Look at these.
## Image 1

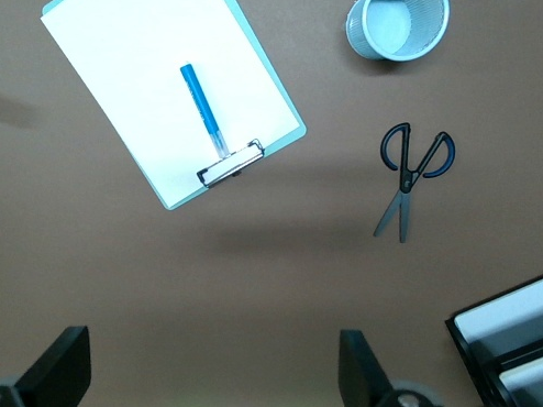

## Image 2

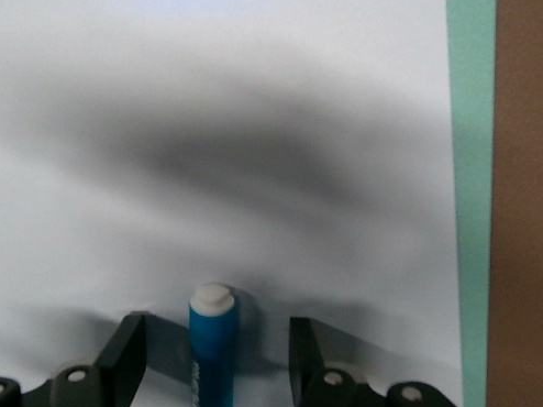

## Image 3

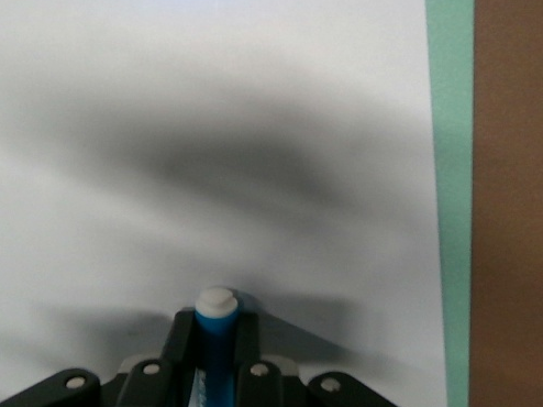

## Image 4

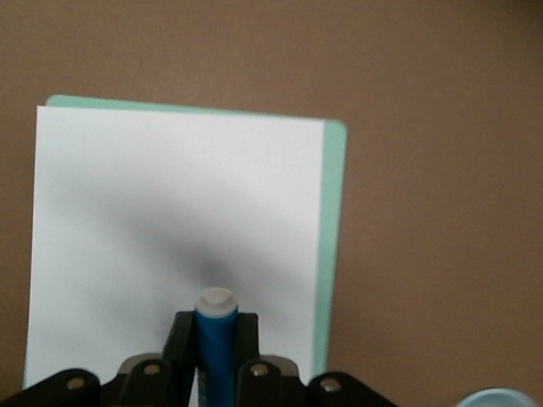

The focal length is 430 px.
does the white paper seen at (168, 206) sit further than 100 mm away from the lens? Yes
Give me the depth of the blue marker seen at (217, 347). 153 mm
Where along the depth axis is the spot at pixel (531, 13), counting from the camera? 335 mm
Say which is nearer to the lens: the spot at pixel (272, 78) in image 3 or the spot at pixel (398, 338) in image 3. The spot at pixel (272, 78) in image 3
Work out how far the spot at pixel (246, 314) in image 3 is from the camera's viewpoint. 157 mm
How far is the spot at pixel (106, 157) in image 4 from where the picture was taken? 303 mm
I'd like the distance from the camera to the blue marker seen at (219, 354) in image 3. 153 mm
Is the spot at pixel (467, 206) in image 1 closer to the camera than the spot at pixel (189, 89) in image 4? No
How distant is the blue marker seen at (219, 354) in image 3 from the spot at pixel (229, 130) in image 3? 80 mm
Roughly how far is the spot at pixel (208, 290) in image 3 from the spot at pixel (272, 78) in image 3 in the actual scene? 80 mm
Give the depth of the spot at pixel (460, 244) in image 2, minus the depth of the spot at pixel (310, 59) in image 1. -391 mm
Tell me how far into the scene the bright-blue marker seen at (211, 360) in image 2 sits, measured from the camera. 148 mm
